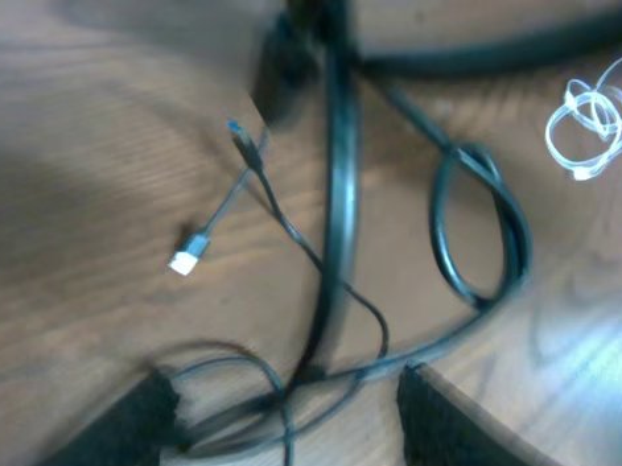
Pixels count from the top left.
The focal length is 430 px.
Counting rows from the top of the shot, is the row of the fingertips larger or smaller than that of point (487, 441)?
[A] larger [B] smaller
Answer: [B] smaller
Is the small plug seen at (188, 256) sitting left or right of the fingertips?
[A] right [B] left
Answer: [B] left
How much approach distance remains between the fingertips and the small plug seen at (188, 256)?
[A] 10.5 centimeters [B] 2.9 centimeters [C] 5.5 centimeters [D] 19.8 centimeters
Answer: [D] 19.8 centimeters
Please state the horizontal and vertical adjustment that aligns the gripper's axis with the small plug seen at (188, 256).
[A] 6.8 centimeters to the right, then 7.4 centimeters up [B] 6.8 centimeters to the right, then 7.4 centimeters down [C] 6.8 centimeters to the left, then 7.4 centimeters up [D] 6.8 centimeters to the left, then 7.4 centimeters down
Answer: [D] 6.8 centimeters to the left, then 7.4 centimeters down
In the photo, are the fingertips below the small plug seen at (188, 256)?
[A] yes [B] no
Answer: [A] yes
